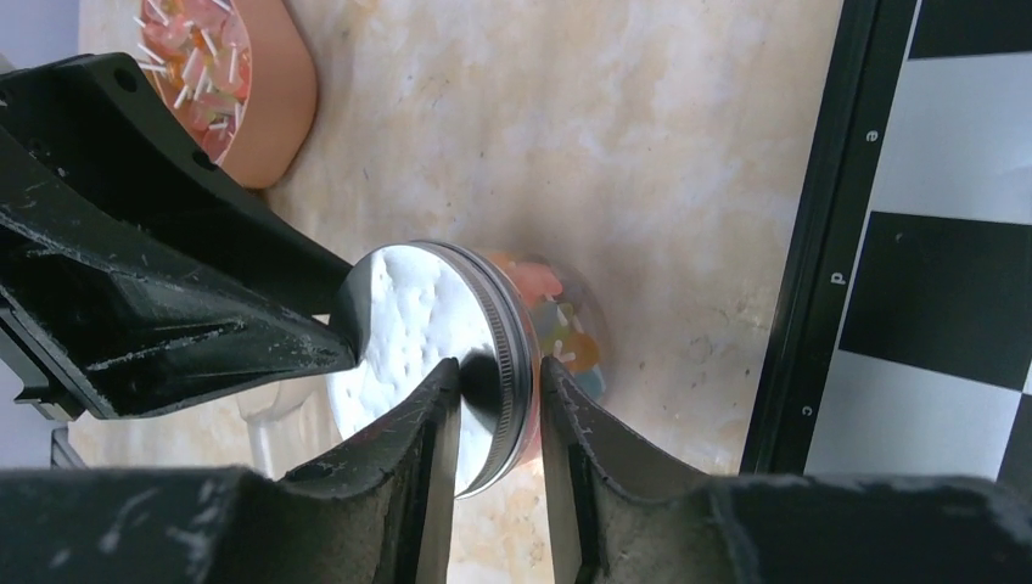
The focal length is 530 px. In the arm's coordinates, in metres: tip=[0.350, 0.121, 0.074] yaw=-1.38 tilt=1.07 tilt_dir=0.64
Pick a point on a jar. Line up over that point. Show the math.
Jar: pixel (438, 301)
Going straight down, the gripper lands at: (502, 368)
Gap right in the picture ≈ -0.019 m
Gap up in the picture ≈ 0.019 m
Picture right, in the arm's axes = (cos(yaw), sin(yaw)) = (cos(-1.38), sin(-1.38)) = (0.190, -0.982)
Picture up, in the arm's axes = (-sin(yaw), cos(yaw)) = (0.982, 0.190)
Move = gap right × picture right + gap up × picture up = -0.019 × (0.190, -0.982) + 0.019 × (0.982, 0.190) = (0.015, 0.022) m
Target = tip + move = (0.350, 0.121) + (0.015, 0.022) = (0.365, 0.143) m
Distance to move = √(0.015² + 0.022²) = 0.027 m
Already lined up (within 0.02 m)? 0.027 ≥ 0.02, so no
